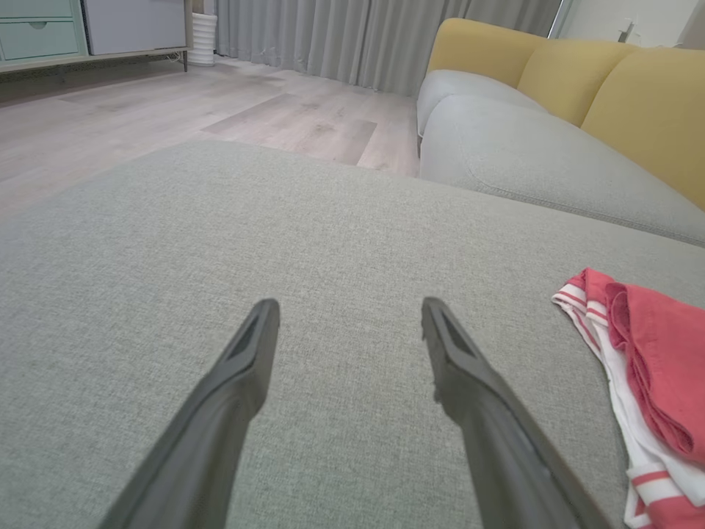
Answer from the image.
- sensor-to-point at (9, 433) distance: 14.7 cm
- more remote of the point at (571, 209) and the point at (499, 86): the point at (499, 86)
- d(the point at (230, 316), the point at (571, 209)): 64.0 cm
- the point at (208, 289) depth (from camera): 22.8 cm
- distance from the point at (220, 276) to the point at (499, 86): 231.4 cm
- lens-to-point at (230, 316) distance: 21.3 cm
